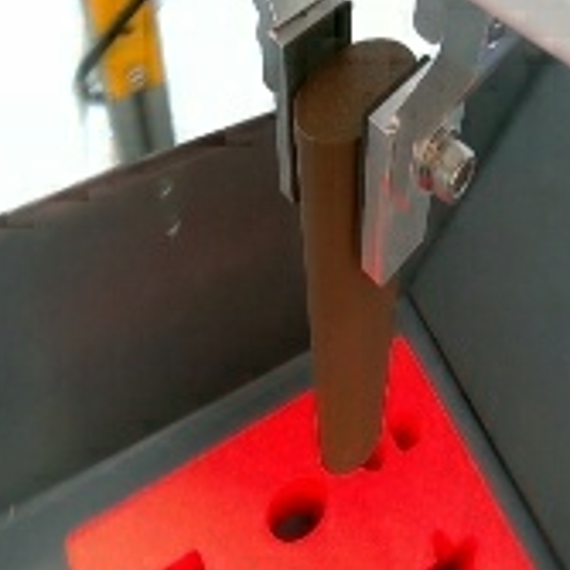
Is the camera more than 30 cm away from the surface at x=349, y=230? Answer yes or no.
No

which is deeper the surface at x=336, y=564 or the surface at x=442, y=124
The surface at x=336, y=564

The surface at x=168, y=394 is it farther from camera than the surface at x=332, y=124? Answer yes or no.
Yes

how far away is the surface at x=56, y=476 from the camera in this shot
35.7 cm

